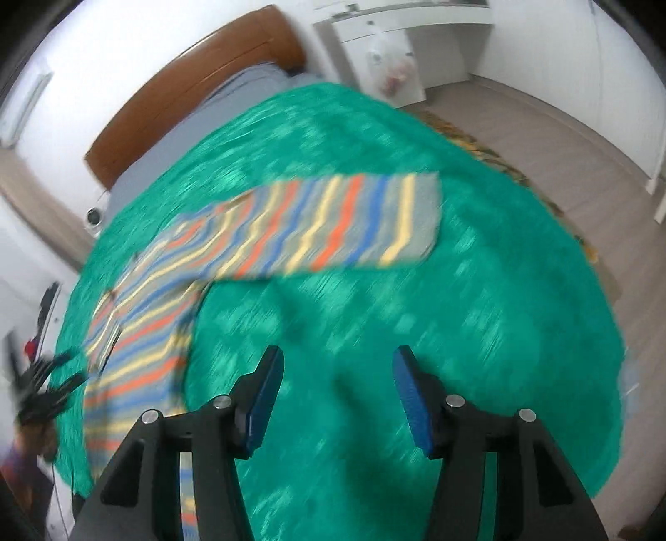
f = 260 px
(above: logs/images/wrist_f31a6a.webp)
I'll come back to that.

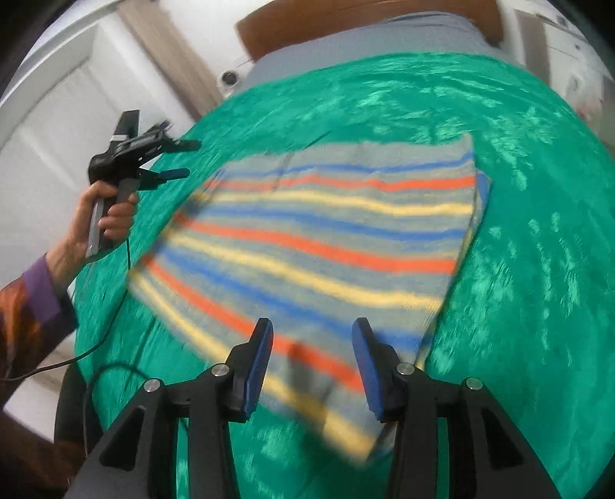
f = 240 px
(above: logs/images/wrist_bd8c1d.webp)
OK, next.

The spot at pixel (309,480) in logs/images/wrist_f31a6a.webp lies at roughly 11.9 centimeters from the camera.
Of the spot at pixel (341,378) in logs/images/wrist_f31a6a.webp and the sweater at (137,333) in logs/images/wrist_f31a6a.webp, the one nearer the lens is the spot at pixel (341,378) in logs/images/wrist_f31a6a.webp.
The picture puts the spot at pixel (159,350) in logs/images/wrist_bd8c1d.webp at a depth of 20.4 centimeters.
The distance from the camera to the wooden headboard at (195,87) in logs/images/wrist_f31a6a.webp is 105.5 centimeters.
